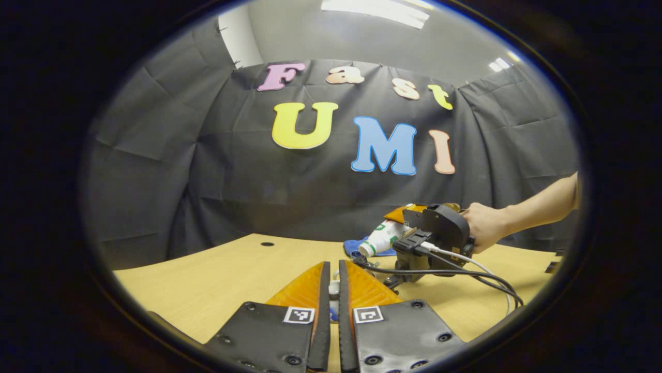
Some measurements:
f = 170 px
Based on this photo, what's the distance between the point at (421, 194) and the point at (355, 83)? Answer in meters. Answer: 0.840 m
What is the Euclidean distance between the point at (370, 225) and the point at (434, 123)? Answer in meters. Answer: 0.817 m
what is distance of the point at (232, 196) to the camera
Answer in meters. Answer: 0.709 m
How far into the scene is the point at (421, 194), counting from the camera? Answer in meters. Answer: 0.809 m
Let me check the distance from the point at (239, 170) to the point at (232, 196). Answer in meters. Answer: 0.148 m
Need depth of the point at (434, 123) from the camera. Answer in meters. Answer: 0.839 m
How far away does the point at (239, 170) sit from the point where this was shot? Answer in meters. Answer: 0.719 m
